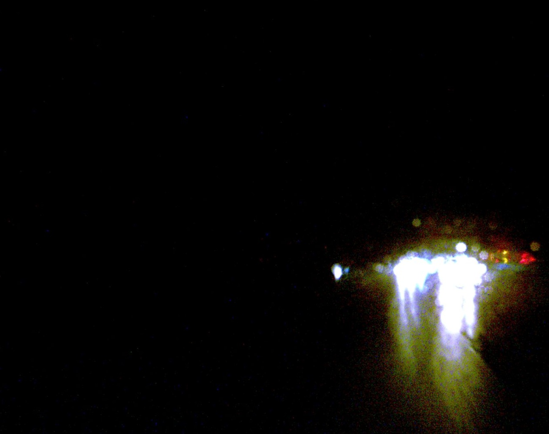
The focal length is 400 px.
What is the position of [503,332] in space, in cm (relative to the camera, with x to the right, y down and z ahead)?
(482, 246, 752)

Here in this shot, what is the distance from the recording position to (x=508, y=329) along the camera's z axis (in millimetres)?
7788

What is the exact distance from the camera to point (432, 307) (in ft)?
40.8

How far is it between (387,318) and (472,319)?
2.39 m

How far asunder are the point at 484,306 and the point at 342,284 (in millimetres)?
15173

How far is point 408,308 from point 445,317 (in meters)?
2.47

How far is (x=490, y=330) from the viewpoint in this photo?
25.5 ft

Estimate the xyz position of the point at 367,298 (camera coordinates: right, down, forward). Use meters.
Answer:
(3.71, 3.37, 16.15)

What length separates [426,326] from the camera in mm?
8876

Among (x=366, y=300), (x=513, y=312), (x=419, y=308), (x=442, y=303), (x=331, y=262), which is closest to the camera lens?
(x=513, y=312)

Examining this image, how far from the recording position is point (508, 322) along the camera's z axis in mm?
8552

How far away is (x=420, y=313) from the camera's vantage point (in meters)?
11.1

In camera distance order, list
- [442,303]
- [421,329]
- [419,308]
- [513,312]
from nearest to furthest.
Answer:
[421,329], [513,312], [419,308], [442,303]

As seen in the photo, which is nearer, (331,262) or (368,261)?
(331,262)

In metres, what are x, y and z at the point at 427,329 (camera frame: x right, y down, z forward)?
(3.44, 2.58, 8.53)

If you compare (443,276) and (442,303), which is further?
(443,276)

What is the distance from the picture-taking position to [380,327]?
9173 millimetres

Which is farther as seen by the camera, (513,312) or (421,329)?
(513,312)

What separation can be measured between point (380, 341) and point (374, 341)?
0.36 feet

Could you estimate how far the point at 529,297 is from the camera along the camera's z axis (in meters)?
13.5

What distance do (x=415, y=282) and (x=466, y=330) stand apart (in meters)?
18.2

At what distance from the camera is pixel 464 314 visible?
10365 mm

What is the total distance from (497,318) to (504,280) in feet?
57.1
